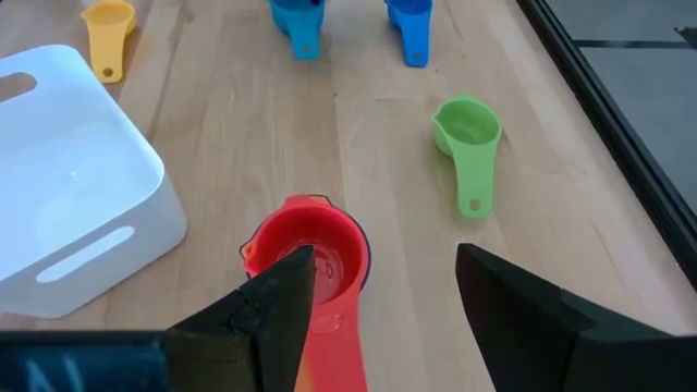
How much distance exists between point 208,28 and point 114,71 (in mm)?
129

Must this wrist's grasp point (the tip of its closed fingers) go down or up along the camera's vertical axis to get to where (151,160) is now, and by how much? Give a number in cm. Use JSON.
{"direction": "up", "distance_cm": 4.5}

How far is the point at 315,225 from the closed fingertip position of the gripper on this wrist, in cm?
15.6

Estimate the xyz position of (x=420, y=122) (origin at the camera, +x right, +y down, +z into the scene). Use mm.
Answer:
(79, -85, 393)

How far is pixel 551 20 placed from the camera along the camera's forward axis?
49.0 cm

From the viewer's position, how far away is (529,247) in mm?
319

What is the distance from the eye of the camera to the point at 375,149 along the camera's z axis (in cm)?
36.7

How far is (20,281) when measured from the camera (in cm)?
20.2

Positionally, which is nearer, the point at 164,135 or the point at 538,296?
the point at 538,296

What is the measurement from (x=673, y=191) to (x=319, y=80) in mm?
384

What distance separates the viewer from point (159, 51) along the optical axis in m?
0.426

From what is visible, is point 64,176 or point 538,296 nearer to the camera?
point 538,296

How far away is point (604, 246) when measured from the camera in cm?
32.5

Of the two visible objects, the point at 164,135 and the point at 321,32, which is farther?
the point at 321,32

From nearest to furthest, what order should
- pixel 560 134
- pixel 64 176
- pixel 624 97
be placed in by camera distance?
pixel 64 176 → pixel 560 134 → pixel 624 97

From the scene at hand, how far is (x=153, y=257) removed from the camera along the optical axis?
280mm

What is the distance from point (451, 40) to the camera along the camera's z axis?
0.481 m

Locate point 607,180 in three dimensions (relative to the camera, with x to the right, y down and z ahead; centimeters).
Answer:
(27.0, -1.9, 36.7)

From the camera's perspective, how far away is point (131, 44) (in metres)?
0.430

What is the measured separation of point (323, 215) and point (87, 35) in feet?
1.362

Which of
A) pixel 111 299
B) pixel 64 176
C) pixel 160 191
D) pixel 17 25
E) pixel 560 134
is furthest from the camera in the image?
pixel 17 25

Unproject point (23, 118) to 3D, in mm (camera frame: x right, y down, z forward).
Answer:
(-293, -72, 313)

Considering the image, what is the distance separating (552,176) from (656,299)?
0.138 m

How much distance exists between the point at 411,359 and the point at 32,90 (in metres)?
0.391

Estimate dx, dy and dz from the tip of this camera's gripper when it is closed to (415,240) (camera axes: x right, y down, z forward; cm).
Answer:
(4.8, 1.8, 20.6)

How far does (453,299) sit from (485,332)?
21.4 centimetres

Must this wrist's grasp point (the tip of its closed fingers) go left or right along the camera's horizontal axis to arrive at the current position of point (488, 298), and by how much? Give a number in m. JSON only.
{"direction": "right", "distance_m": 0.023}
